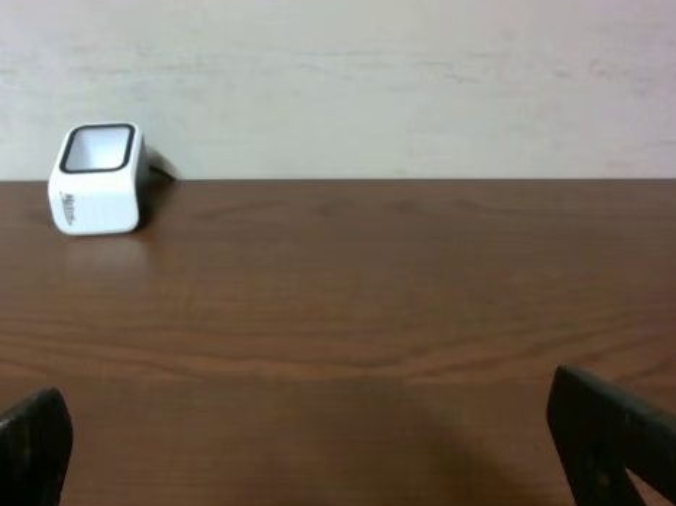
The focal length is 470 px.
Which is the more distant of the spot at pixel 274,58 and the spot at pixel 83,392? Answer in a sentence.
The farther one is the spot at pixel 274,58.

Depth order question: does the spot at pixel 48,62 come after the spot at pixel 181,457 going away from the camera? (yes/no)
Yes.

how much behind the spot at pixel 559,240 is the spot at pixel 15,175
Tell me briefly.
Close to 10.5 centimeters.

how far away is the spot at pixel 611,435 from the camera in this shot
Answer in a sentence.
The camera is 7.9 centimeters from the spot at pixel 611,435.

